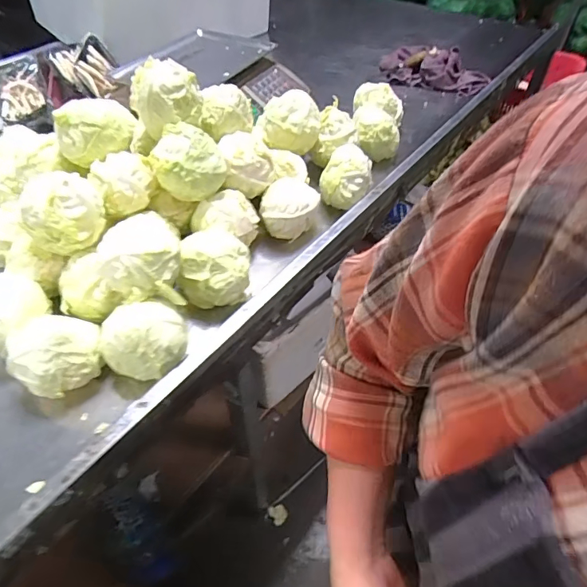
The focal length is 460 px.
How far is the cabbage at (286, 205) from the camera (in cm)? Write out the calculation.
Endpoints: (289, 177), (289, 241)
Real span ≈ 10.7 cm
Span in pixels = 241 - 177 = 64 px
Distance from the camera = focal length × real span / span in pixels = 460 × 10.7 / 64 = 76.9 cm
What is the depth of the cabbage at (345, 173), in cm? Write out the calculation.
Endpoints: (345, 144), (345, 211)
Real span ≈ 11.8 cm
Span in pixels = 211 - 144 = 67 px
Distance from the camera = focal length × real span / span in pixels = 460 × 11.8 / 67 = 81.0 cm
